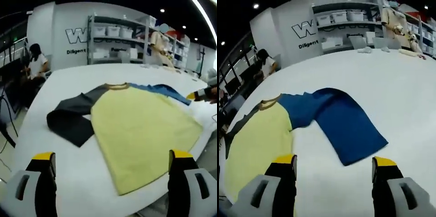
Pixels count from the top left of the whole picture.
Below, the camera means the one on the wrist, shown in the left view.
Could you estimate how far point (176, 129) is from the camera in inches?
9.52

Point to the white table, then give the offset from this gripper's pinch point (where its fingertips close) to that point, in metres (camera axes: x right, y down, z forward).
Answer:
(55, 149), offset (-0.131, 0.048, 0.069)

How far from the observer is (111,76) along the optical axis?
638mm

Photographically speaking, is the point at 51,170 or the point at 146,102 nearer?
the point at 51,170

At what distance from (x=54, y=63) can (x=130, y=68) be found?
221.0 cm

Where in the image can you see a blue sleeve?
(164,89)

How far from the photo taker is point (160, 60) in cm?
139.2

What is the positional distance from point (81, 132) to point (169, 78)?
2.970 ft

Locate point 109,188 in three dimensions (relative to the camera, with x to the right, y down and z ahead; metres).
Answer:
(0.000, 0.146, 0.131)

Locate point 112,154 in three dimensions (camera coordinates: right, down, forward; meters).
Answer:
(0.008, 0.099, 0.191)

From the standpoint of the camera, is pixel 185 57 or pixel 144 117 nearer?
pixel 144 117

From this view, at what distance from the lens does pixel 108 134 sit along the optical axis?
23.7 centimetres

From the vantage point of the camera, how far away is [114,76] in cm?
63.9

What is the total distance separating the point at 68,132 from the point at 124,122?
0.525ft

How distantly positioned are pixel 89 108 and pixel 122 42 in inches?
118.12

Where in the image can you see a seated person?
(35, 58)

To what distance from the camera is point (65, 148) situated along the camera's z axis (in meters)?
0.201

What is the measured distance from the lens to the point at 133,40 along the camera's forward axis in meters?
1.933

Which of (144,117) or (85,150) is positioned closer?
(85,150)

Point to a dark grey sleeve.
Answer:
(71, 120)

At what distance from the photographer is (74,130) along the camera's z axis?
24.2cm
